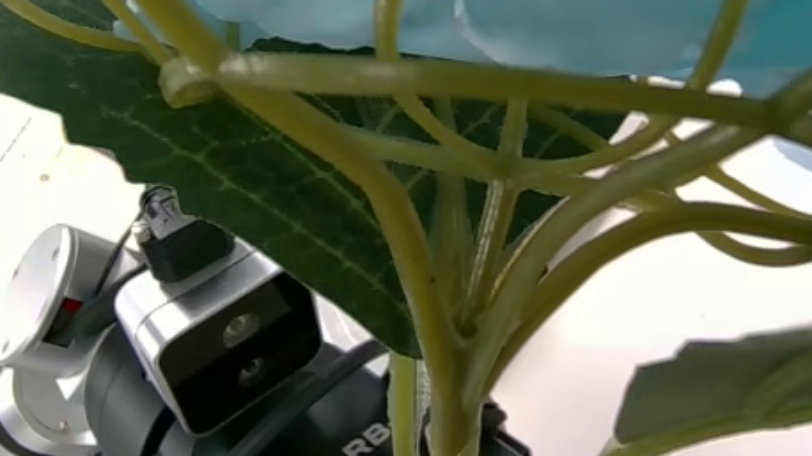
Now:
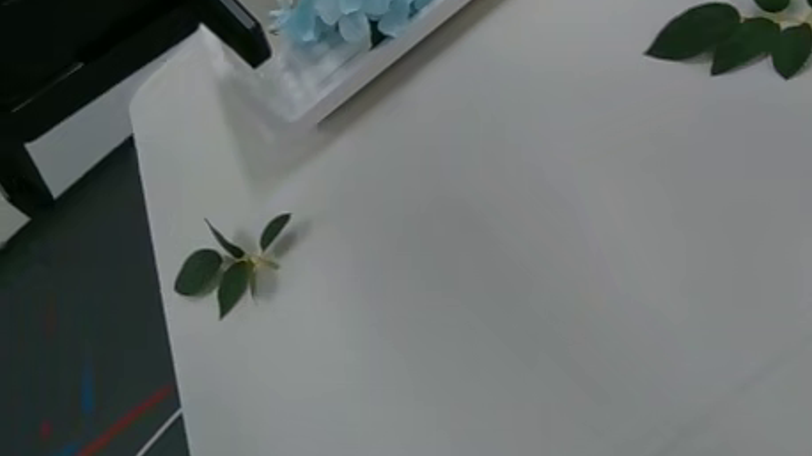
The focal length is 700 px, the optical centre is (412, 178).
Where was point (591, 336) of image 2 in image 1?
out of view
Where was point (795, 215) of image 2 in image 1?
out of view
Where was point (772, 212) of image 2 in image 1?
out of view
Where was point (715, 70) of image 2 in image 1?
out of view
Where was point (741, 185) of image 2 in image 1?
out of view
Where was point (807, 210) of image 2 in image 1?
out of view
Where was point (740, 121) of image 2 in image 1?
out of view
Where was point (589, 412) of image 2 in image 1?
out of view
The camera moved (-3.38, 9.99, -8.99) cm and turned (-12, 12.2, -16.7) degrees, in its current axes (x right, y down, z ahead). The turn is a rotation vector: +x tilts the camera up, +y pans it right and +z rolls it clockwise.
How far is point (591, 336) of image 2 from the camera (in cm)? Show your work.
Match in image 1: out of view, so can't triangulate
Depth by eye ≈ 46.0 cm
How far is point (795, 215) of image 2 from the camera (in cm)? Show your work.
Match in image 1: out of view, so can't triangulate
Depth by eye ≈ 43.3 cm
